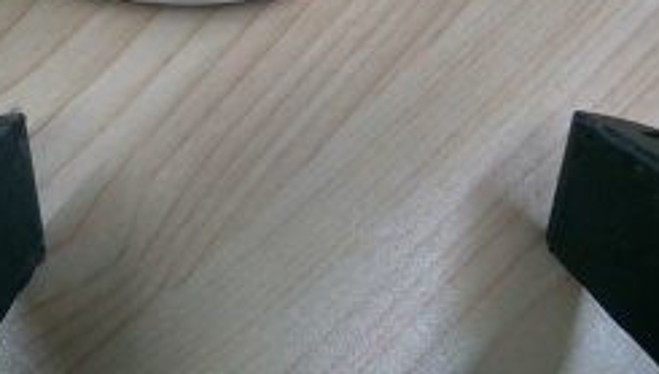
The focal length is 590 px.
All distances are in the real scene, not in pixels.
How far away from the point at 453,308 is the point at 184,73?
2.50 inches

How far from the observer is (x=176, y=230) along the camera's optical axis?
97 mm

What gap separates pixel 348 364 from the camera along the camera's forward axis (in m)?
0.094

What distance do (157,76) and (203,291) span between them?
0.042 metres

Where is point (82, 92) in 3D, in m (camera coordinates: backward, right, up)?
(-0.104, -0.046, 0.018)

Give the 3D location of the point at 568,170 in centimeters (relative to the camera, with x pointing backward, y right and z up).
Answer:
(-9.0, 3.5, 0.3)

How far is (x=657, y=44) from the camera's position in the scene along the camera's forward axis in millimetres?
124

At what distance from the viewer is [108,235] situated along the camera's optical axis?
0.313 ft

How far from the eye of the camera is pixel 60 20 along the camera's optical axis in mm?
109

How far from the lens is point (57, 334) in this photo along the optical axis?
0.291 feet

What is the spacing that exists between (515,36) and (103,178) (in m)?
0.085

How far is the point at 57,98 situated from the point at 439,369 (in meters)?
0.081

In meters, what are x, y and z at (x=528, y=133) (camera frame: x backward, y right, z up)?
(-0.113, 0.036, 0.010)

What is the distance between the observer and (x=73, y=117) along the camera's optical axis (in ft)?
0.335

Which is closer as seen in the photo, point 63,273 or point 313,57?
point 63,273

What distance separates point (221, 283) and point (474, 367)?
42 mm

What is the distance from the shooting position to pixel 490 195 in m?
0.108

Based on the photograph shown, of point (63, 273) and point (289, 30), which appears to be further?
point (289, 30)

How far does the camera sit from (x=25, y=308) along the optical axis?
0.293ft
